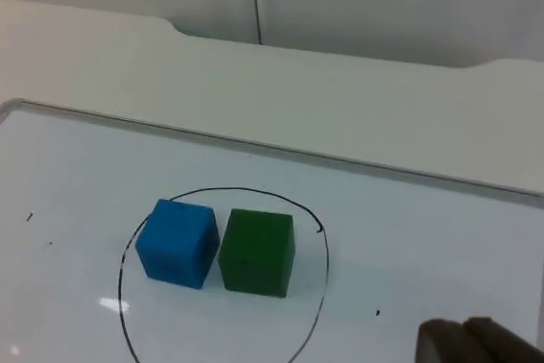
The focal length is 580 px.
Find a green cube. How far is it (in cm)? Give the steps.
Pixel: (257, 250)
Opposite edges: (251, 292), (262, 212)
Span in pixels = sqrt((262 - 251)^2 + (292 - 212)^2) = 81 px
Physical span ≈ 6.4 cm
Distance = focal length * physical span / span in pixels = 580 * 6.4 / 81 = 45.8 cm
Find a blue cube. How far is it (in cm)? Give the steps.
Pixel: (177, 242)
Opposite edges: (168, 281), (186, 203)
Span in pixels = sqrt((186 - 168)^2 + (281 - 203)^2) = 80 px
Physical span ≈ 6.6 cm
Distance = focal length * physical span / span in pixels = 580 * 6.6 / 80 = 47.9 cm
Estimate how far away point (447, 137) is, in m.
0.56
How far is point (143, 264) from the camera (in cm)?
47.5
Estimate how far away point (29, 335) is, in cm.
47.4
